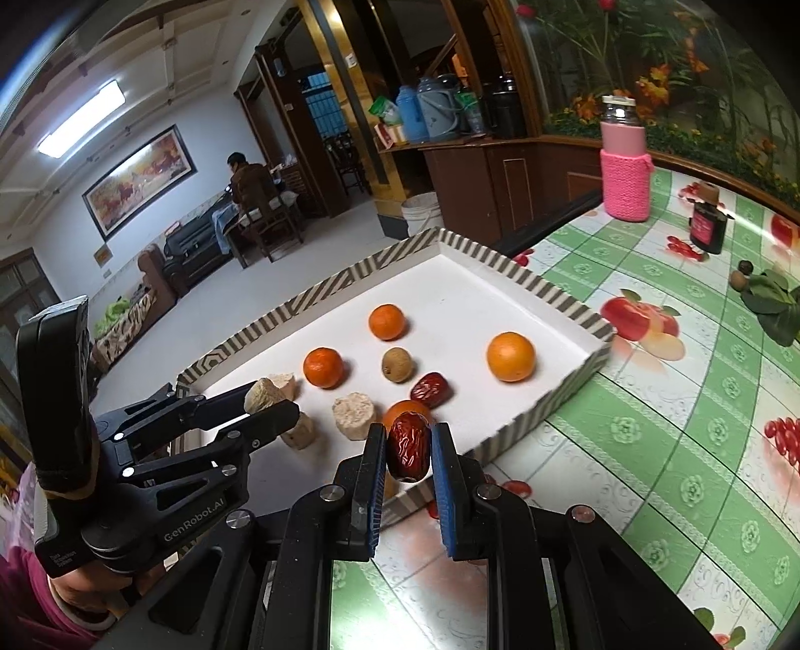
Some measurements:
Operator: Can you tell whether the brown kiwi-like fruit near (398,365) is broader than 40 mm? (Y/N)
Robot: N
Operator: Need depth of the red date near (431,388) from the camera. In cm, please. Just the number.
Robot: 20.3
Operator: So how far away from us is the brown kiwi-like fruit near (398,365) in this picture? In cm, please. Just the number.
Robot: 22.2
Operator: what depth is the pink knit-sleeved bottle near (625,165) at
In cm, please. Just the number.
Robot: 27.1
